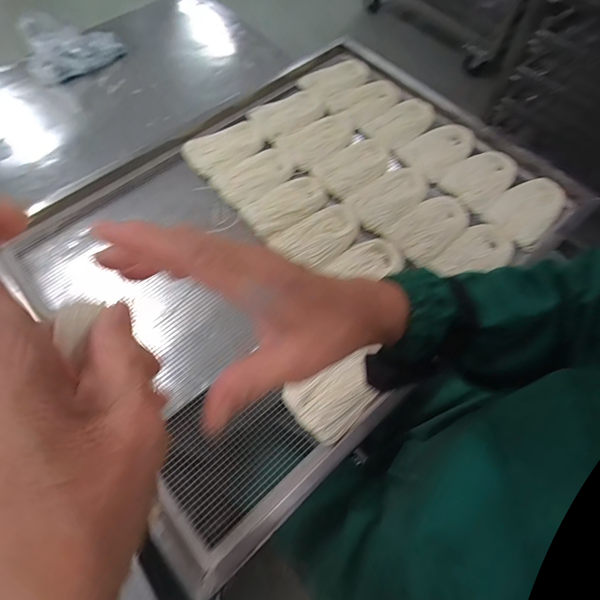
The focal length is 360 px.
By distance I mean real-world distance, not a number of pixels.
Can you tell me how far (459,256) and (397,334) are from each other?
38.5cm

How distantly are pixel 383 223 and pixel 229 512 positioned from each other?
1.521ft

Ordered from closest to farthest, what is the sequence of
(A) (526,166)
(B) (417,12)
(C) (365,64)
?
(A) (526,166), (C) (365,64), (B) (417,12)

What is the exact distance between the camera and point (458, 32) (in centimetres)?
208.4

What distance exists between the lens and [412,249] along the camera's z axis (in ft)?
1.838

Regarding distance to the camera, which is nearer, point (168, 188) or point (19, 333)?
point (19, 333)

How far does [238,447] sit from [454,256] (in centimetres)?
42.1

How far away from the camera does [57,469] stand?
0.087 m

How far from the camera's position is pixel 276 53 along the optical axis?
35.21 inches

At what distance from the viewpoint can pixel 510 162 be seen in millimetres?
655

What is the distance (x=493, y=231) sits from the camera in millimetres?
584

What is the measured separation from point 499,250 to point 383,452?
359 mm

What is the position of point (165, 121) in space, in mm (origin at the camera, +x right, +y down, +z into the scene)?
(-272, -360, 739)

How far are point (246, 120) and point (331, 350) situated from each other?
610 millimetres

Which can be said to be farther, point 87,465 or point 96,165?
point 96,165

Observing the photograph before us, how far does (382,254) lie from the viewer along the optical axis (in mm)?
557

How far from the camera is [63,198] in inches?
25.38

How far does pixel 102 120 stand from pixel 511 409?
0.857 m

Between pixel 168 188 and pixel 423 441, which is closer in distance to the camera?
pixel 423 441

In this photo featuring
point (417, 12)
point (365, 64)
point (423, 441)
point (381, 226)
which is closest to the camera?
point (423, 441)

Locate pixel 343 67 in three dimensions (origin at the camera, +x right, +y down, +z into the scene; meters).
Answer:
(0.093, -0.490, 0.776)

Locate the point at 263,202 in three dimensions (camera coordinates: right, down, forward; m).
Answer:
(-0.060, -0.160, 0.599)

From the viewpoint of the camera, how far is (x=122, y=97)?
0.761m
